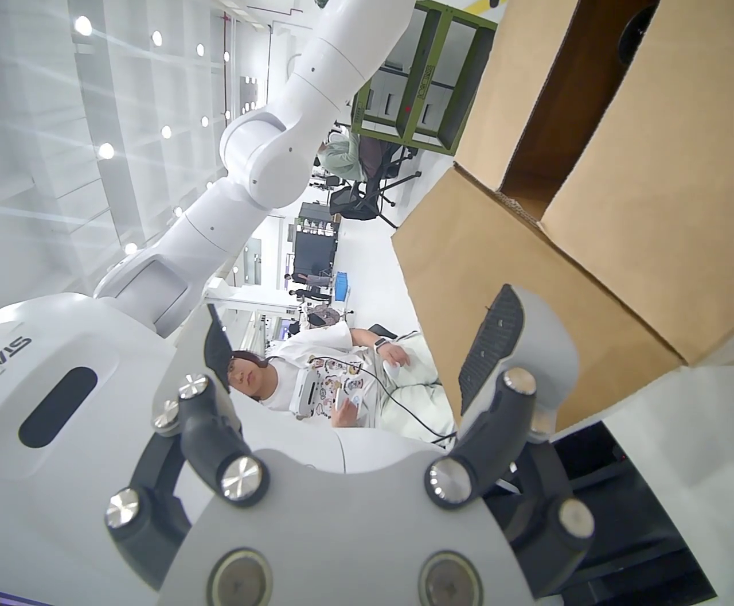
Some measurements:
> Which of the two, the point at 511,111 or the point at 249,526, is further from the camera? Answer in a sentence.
I think the point at 511,111.
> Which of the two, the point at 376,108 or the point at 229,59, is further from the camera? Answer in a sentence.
I think the point at 229,59.
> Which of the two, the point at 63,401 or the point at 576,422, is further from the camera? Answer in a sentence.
I think the point at 63,401.
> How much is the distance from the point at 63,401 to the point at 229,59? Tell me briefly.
approx 754.6 cm
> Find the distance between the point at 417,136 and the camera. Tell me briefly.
Looks like 165.7 cm.
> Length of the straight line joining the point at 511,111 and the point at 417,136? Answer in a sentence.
They're about 166.3 cm apart.
